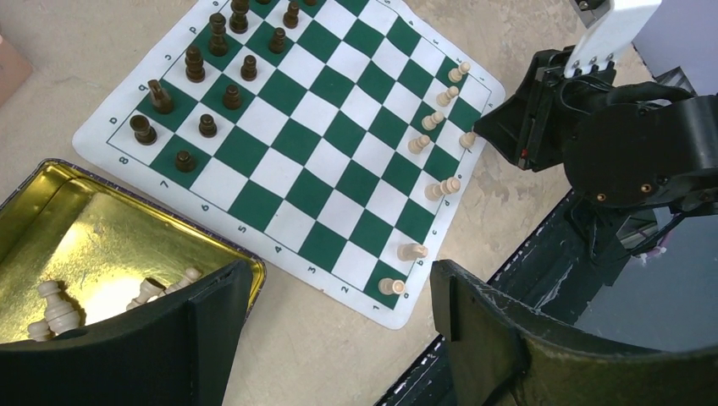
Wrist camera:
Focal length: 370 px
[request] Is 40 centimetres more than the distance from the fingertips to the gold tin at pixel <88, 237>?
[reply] yes
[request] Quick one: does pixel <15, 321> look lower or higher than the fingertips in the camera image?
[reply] lower
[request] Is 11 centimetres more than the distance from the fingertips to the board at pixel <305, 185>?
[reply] no
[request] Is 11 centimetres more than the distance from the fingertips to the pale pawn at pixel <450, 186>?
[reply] no
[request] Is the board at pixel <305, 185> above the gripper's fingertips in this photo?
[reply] yes
